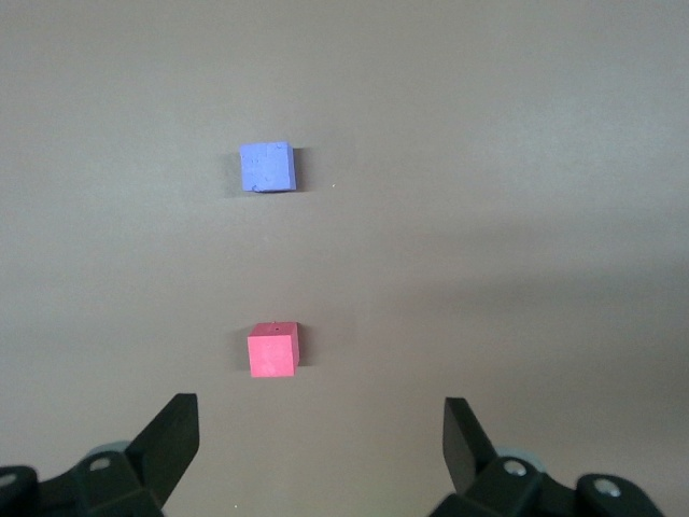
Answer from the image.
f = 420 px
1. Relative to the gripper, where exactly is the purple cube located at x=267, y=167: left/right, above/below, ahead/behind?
left 9.3 cm, up 15.1 cm, forward 38.2 cm
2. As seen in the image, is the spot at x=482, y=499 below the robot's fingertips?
yes
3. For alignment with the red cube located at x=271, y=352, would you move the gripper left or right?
left
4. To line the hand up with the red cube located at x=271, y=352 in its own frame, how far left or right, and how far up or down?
left 9.4 cm, down 9.5 cm
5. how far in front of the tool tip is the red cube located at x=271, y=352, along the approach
39.7 cm
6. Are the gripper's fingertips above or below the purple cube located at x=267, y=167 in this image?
below
